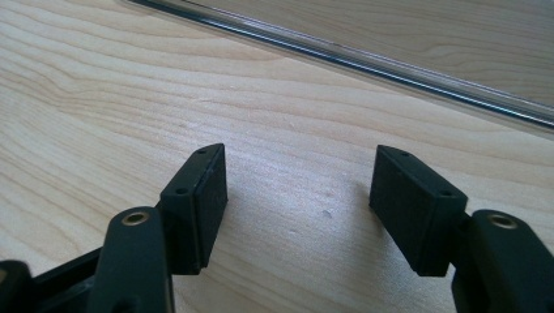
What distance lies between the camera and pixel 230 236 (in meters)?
0.099

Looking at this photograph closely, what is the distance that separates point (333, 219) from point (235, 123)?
5.7cm

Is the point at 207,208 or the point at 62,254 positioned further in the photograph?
the point at 62,254

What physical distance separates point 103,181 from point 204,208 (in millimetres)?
64

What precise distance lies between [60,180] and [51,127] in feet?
0.094

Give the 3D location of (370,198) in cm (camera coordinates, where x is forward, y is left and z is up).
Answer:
(10.5, -3.5, -1.6)

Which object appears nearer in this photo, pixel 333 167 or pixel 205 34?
pixel 333 167

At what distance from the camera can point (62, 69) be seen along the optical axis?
0.455ft

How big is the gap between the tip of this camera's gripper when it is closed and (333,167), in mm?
14

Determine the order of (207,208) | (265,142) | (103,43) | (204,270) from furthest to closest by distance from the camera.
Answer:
(103,43), (265,142), (204,270), (207,208)

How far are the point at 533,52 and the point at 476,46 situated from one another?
0.028 m

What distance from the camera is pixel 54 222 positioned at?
0.333 feet

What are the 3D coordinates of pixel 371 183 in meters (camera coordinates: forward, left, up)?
(0.109, -0.037, -0.010)

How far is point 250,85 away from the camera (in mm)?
134

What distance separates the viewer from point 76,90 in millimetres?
132

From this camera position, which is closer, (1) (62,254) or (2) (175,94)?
(1) (62,254)

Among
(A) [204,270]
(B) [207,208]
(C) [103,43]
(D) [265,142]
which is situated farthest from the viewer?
(C) [103,43]

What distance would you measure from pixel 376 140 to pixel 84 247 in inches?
4.61

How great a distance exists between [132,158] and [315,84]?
0.284 feet

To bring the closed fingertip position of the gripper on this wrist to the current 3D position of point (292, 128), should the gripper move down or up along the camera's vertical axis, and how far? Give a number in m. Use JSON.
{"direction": "up", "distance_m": 0.018}

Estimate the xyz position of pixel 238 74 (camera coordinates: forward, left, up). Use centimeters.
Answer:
(13.7, 1.8, 3.9)

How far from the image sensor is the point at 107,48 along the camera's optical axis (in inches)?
5.76

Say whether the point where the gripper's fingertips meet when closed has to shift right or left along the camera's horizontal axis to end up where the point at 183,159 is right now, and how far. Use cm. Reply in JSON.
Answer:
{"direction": "left", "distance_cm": 4.6}

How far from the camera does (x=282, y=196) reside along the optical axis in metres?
0.107

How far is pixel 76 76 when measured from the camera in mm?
137

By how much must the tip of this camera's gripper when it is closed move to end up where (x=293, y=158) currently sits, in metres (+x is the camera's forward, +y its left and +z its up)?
(0.002, 0.002, 0.006)

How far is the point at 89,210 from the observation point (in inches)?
4.08
